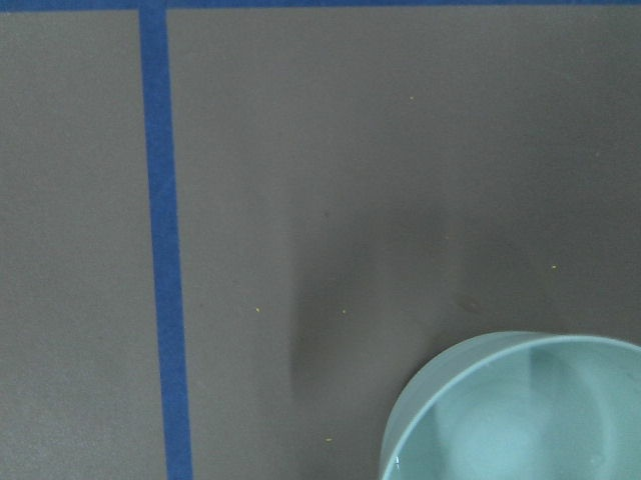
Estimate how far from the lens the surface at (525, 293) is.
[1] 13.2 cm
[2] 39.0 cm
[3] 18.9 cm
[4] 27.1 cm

[3] 18.9 cm

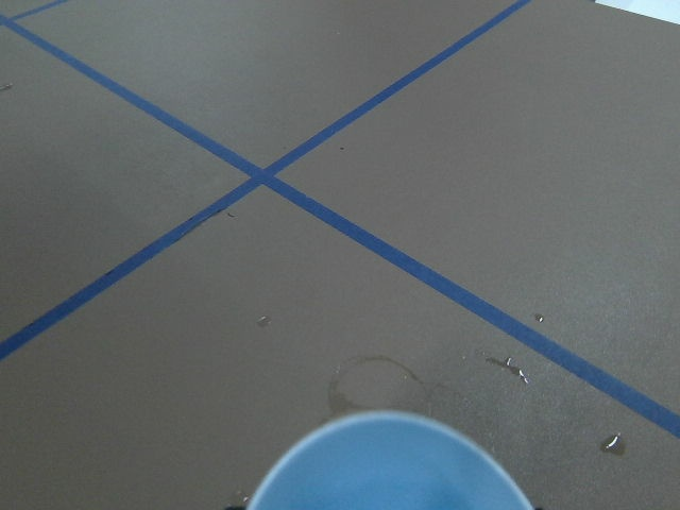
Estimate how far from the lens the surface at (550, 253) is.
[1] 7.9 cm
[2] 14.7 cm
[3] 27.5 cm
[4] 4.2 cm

[3] 27.5 cm

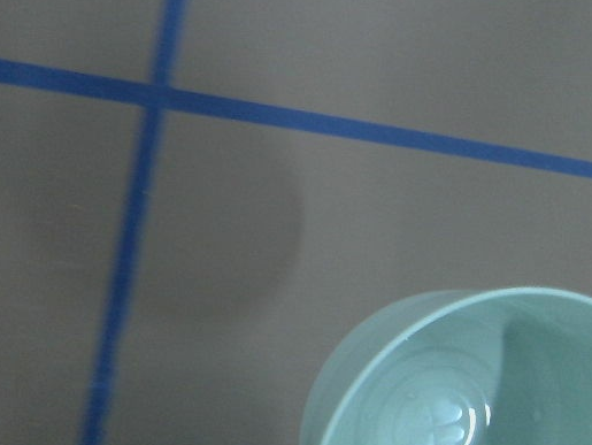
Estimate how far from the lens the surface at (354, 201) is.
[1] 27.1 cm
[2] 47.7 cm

[1] 27.1 cm

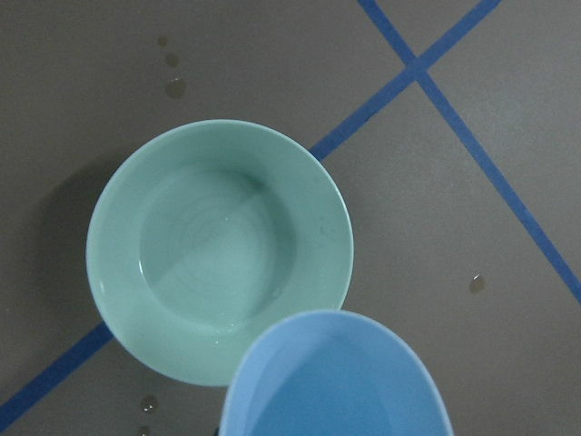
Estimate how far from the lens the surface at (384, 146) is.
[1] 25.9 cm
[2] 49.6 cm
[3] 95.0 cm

[1] 25.9 cm

